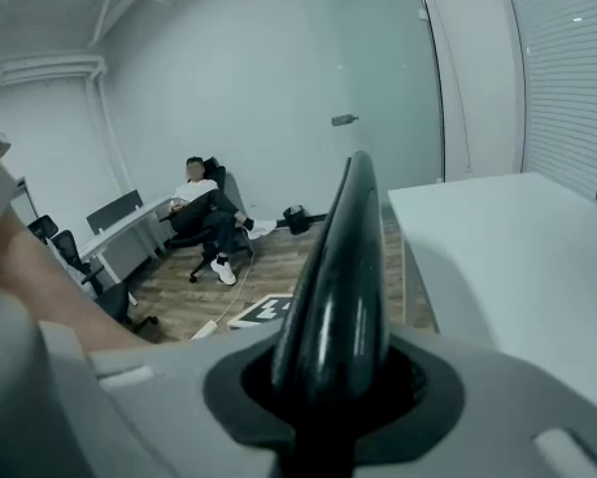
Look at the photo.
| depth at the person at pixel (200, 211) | 1.58 meters |
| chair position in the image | (219, 227) |
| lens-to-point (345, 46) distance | 1.04 meters |
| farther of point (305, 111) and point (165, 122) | point (165, 122) |
